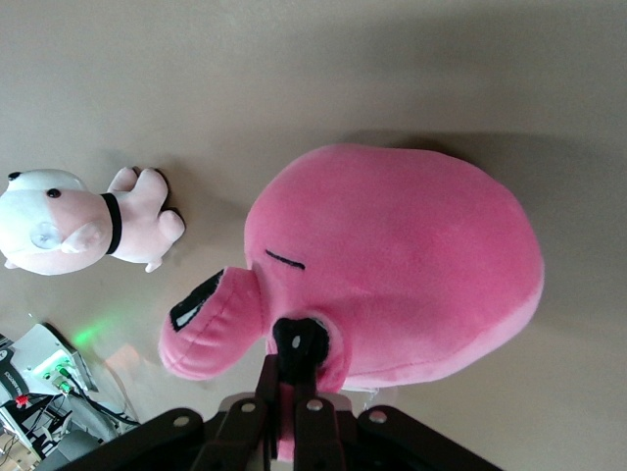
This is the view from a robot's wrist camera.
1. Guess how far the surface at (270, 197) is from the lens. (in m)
Somewhere near 0.225 meters.
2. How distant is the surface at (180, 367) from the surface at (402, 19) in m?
Close to 0.258 meters.
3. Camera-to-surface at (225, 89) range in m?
It's about 0.363 meters away.
